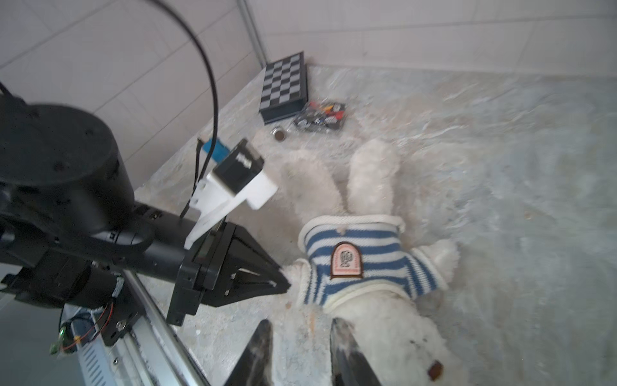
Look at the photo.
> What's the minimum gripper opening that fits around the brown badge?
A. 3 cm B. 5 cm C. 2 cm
A
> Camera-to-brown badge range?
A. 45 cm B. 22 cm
B
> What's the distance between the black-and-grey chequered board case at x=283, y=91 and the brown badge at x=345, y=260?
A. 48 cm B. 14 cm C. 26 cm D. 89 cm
A
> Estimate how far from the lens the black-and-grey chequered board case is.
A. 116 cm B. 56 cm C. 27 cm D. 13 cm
B
